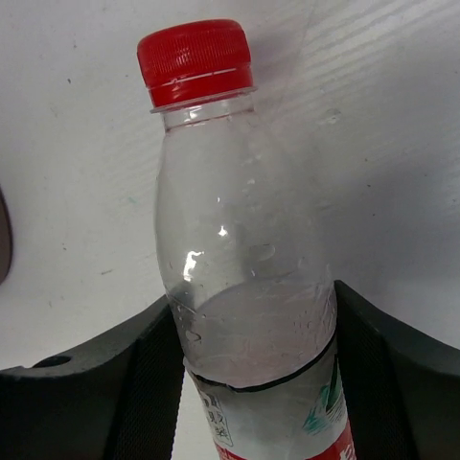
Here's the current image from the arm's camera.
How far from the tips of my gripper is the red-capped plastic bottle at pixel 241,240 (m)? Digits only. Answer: 0.05
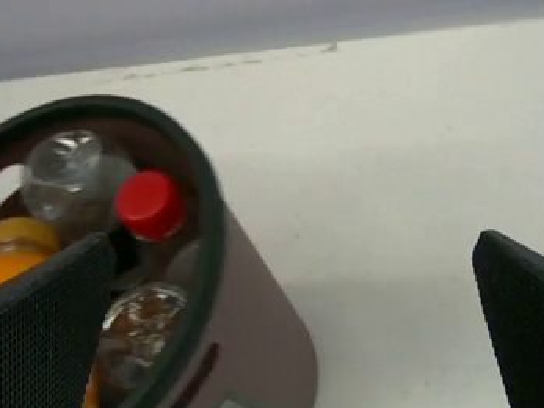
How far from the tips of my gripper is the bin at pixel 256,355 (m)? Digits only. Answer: 0.19
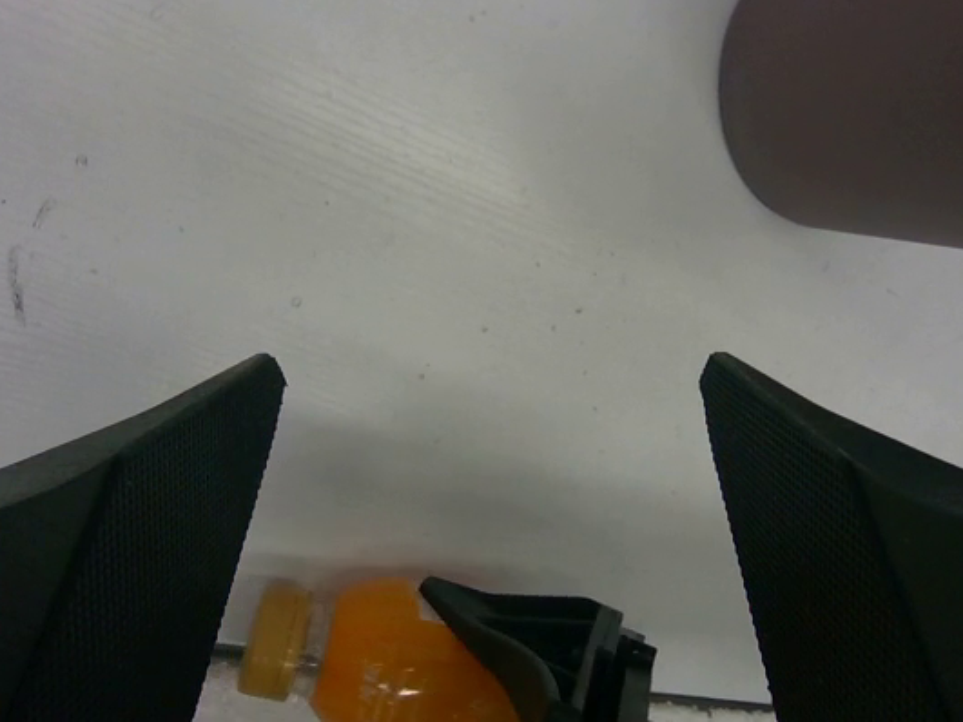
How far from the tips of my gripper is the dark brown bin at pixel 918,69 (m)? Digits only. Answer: 0.22
